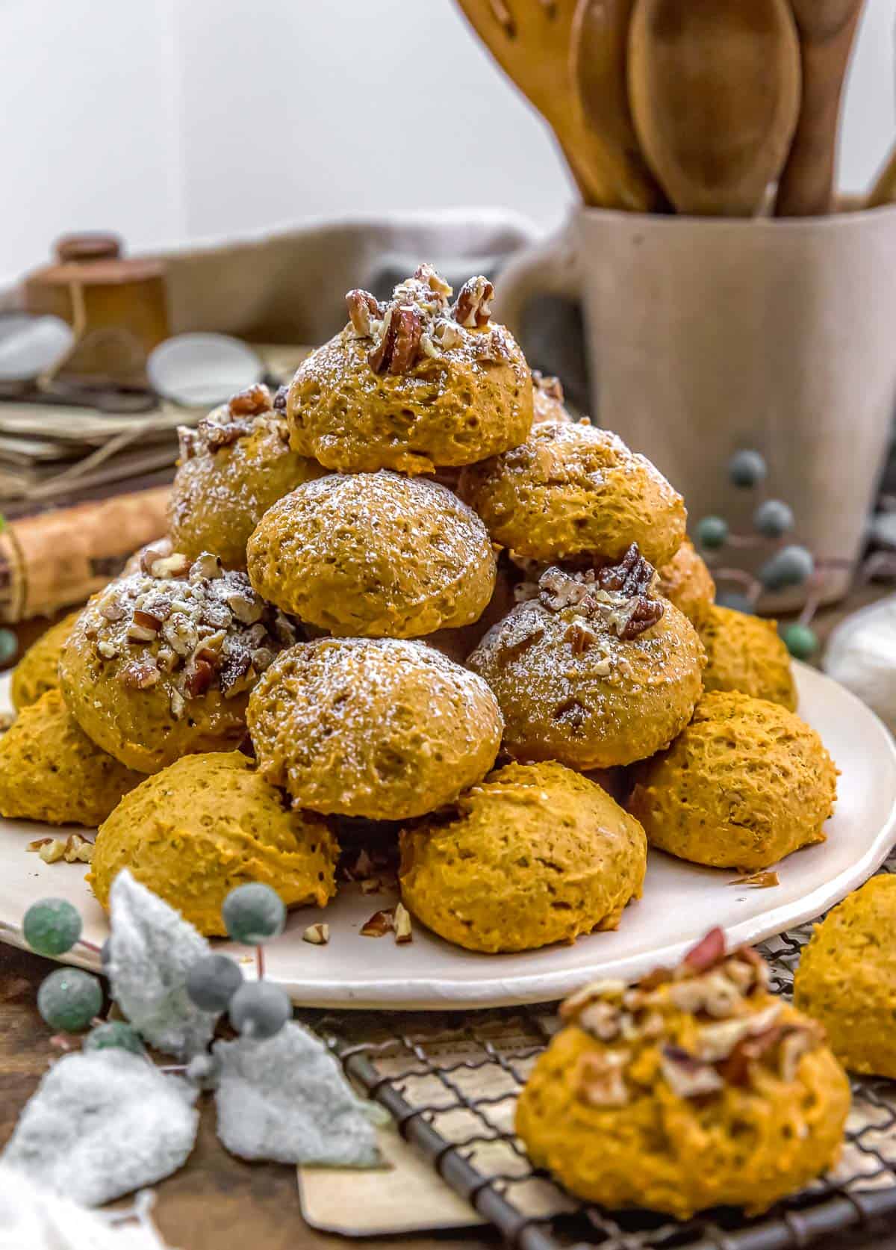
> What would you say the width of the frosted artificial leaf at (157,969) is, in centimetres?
Around 2.0 cm across.
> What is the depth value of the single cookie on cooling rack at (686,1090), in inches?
I'd estimate 14.8 in.
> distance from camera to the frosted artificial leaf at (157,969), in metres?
Estimated at 0.424 m.
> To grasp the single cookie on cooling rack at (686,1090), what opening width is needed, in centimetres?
Something like 5.8 cm.
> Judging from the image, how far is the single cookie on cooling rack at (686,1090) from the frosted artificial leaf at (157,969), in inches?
Best guess: 4.3 in.
